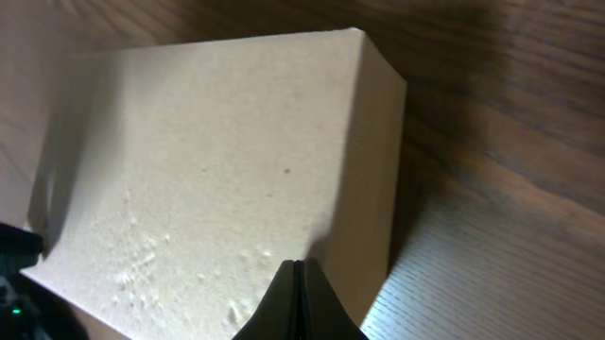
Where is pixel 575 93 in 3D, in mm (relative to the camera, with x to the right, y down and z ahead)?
(140, -38, 154)

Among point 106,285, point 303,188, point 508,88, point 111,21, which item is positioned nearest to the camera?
point 303,188

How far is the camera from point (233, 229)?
0.382ft

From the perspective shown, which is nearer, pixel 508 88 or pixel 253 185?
pixel 253 185

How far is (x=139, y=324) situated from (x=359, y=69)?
0.451 feet

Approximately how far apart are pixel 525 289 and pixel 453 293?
1.47 inches

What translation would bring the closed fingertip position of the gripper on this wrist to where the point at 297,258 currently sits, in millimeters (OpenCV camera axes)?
(-1, -5, 8)

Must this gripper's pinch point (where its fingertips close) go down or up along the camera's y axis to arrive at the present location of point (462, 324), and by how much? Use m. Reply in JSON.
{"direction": "down", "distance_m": 0.061}

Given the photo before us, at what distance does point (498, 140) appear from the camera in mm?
171

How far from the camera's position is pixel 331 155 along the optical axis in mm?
105

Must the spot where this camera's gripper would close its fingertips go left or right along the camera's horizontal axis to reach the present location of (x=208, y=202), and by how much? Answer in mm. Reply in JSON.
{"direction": "left", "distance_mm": 37}

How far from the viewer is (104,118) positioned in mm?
166

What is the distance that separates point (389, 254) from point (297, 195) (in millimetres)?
123

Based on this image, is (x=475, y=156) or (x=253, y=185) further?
(x=475, y=156)

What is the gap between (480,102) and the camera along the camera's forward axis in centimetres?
17.3

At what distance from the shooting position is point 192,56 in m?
0.142

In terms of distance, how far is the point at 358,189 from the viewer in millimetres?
123

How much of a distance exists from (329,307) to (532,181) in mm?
158

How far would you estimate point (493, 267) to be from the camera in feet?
0.580

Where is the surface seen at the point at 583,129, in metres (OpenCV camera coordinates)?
(0.144, -0.020, 0.153)

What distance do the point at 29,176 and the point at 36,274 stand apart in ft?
1.199

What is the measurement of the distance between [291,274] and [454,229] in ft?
0.464

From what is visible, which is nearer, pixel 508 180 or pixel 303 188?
pixel 303 188

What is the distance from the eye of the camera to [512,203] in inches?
6.69

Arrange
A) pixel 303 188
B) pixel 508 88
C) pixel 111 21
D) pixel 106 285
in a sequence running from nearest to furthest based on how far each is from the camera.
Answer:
pixel 303 188
pixel 106 285
pixel 508 88
pixel 111 21

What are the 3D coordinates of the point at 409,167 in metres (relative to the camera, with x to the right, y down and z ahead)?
(0.070, -0.001, 0.194)

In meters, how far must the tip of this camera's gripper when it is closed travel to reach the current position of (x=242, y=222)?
0.033
